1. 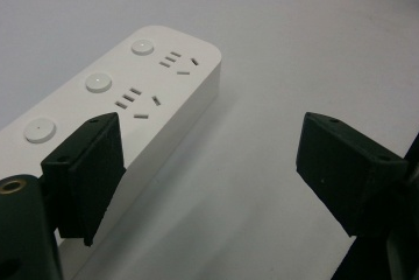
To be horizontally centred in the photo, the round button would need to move right.
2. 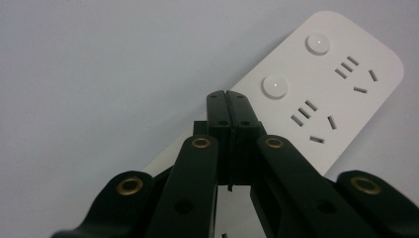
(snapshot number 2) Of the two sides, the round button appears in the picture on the right.
